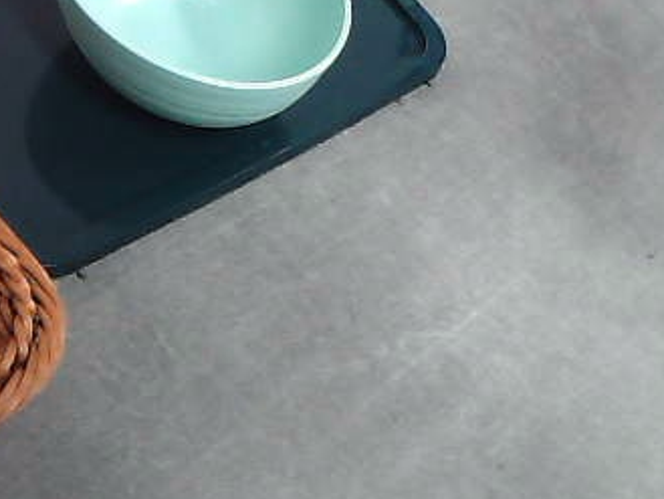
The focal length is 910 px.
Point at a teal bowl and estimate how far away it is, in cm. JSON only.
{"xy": [206, 5], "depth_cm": 43.2}
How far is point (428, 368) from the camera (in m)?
0.408
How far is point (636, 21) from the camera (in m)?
0.588
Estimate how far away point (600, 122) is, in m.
0.531
